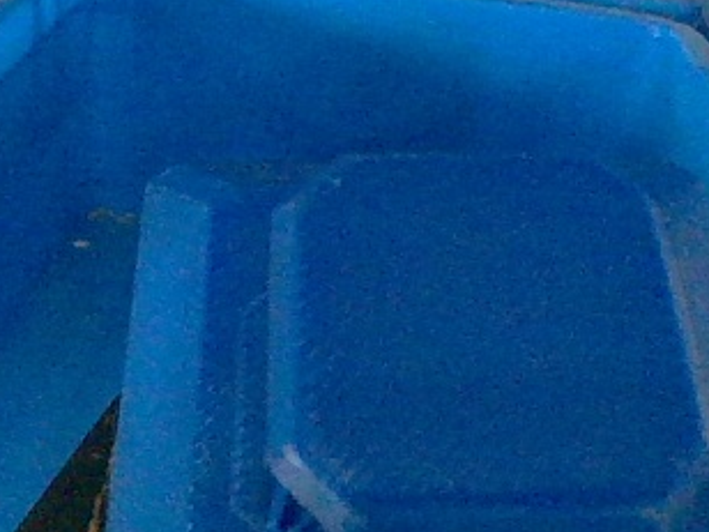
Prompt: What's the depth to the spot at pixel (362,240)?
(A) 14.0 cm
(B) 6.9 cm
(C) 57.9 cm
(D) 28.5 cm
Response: (B)

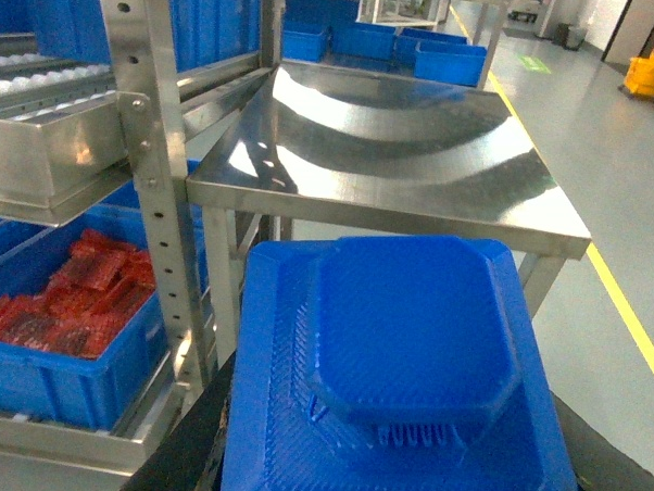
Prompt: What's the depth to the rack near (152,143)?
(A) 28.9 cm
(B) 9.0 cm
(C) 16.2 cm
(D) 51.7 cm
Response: (D)

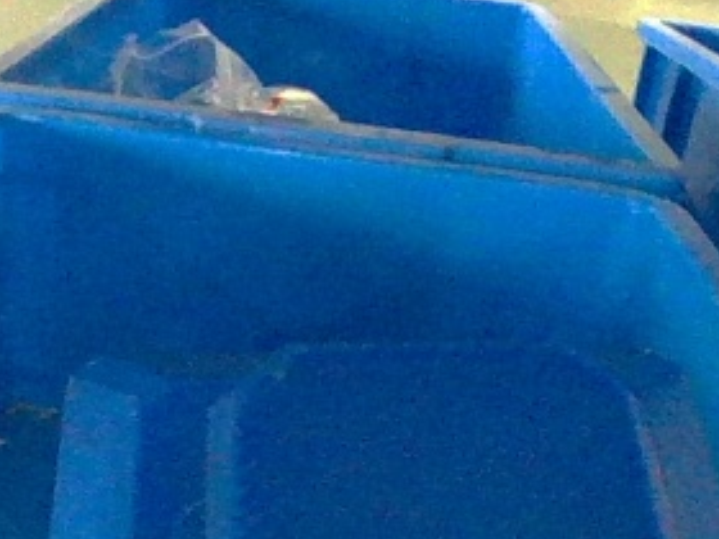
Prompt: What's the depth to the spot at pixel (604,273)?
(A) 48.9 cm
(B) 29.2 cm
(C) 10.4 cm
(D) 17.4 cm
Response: (A)

